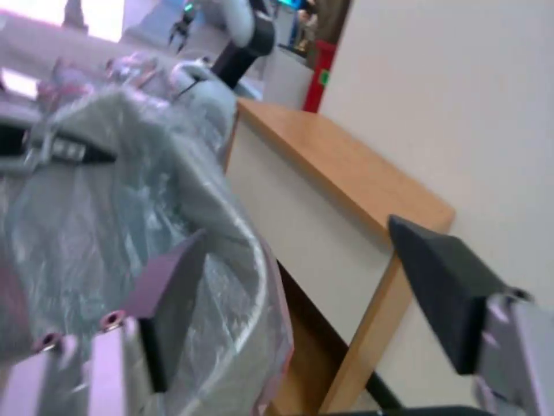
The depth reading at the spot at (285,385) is 626 mm.
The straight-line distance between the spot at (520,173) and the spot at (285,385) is 586 mm.
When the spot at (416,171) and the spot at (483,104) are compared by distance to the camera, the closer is the spot at (483,104).
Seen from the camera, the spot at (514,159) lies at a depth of 558 mm.
